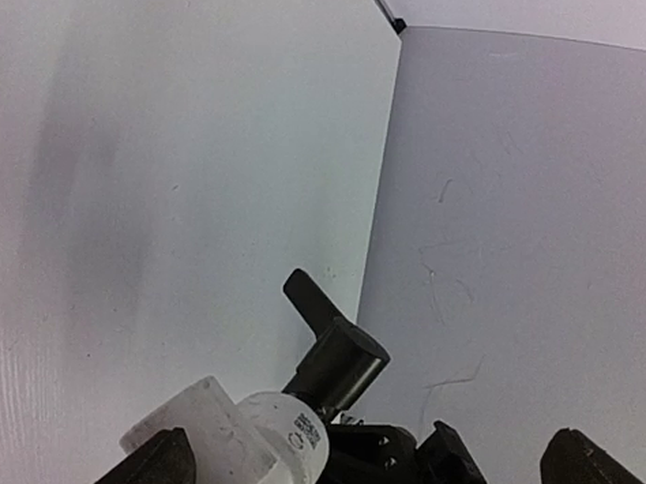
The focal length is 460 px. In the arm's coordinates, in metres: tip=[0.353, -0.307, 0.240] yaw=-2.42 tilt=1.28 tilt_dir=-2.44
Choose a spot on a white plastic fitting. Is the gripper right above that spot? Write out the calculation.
White plastic fitting: at (259, 449)
Where the gripper would land: (225, 412)
Gap right in the picture ≈ -0.007 m, ignoring height (the point only appears right of the landing spot because of the viewpoint)
Gap up in the picture ≈ 0.000 m
Picture right, in the arm's axes = (cos(yaw), sin(yaw)) = (cos(-2.42), sin(-2.42)) = (-0.751, -0.661)
Picture up, in the arm's axes = (-sin(yaw), cos(yaw)) = (0.661, -0.751)
Move = gap right × picture right + gap up × picture up = -0.007 × (-0.751, -0.661) + 0.000 × (0.661, -0.751) = (0.005, 0.005) m
New position = tip + move = (0.353, -0.307) + (0.005, 0.005) = (0.358, -0.302) m
Length of the move = √(0.005² + 0.005²) = 0.007 m
Lined up (within 0.02 m)? 0.007 < 0.02, so yes
